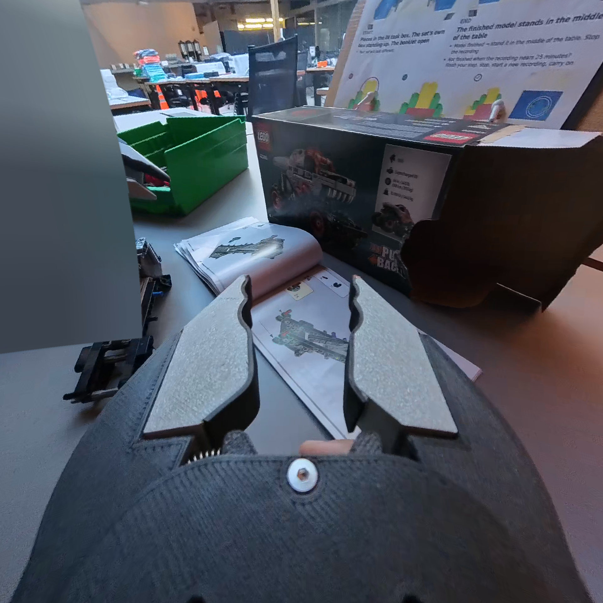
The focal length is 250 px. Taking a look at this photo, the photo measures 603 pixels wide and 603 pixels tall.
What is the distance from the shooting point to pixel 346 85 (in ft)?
1.209

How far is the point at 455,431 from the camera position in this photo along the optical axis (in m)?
0.062

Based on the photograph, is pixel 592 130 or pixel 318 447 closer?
pixel 318 447

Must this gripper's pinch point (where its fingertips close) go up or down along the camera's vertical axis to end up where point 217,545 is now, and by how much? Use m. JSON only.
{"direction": "down", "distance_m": 0.054}

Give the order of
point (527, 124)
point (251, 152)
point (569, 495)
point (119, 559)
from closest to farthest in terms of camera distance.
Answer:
point (119, 559) → point (569, 495) → point (527, 124) → point (251, 152)

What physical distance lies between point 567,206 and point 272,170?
29.6 centimetres

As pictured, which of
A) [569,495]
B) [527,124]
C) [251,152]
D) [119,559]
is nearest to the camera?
[119,559]

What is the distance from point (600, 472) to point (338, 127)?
315 millimetres

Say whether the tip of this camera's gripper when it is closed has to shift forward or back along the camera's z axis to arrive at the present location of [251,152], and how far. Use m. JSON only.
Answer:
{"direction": "forward", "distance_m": 0.569}

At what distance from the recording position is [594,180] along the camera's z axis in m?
0.168

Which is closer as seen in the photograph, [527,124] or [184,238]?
[527,124]

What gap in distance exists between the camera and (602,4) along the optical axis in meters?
0.208

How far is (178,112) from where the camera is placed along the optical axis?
4.796 ft

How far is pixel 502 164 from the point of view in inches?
6.70

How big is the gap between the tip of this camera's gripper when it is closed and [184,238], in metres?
0.312

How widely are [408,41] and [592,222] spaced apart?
300 mm

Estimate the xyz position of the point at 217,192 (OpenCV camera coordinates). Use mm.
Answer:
(-173, -226, 522)

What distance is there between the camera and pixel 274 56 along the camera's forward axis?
1390 mm

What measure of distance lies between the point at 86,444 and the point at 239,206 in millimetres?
458

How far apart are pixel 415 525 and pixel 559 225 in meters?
0.254

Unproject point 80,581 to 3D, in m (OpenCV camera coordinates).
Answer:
(-0.033, 0.042, 0.038)

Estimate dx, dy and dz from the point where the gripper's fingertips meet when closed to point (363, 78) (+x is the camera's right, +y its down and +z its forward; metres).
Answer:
(0.086, -0.297, 0.200)

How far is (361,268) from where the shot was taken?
0.993 feet

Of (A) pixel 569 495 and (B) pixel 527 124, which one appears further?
(B) pixel 527 124

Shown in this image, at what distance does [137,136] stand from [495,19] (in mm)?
621

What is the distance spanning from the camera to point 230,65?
13.164ft

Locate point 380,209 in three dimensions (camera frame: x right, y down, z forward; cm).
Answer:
(7.5, -8.7, 23.9)
